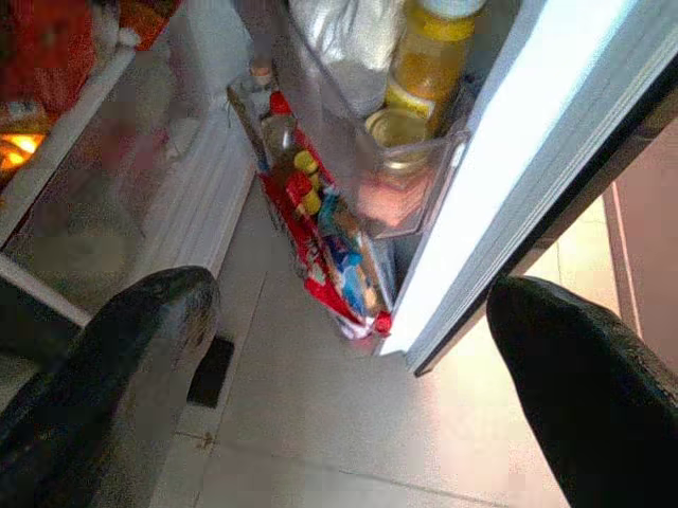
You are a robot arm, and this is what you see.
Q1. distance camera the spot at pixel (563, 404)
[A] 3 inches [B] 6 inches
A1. A

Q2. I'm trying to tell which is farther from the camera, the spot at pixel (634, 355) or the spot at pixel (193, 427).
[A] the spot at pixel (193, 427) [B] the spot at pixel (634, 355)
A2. A

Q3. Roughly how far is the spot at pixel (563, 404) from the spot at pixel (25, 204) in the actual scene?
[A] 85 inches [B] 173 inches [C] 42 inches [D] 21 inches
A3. D

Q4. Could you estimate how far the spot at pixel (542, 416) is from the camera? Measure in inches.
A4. 3 inches

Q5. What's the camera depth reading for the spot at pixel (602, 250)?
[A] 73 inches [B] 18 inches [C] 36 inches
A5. C

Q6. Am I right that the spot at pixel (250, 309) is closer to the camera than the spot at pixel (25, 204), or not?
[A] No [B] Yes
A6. A

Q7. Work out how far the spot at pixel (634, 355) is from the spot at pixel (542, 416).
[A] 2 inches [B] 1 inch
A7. B

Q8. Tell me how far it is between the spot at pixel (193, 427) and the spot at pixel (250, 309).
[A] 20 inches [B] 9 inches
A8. B

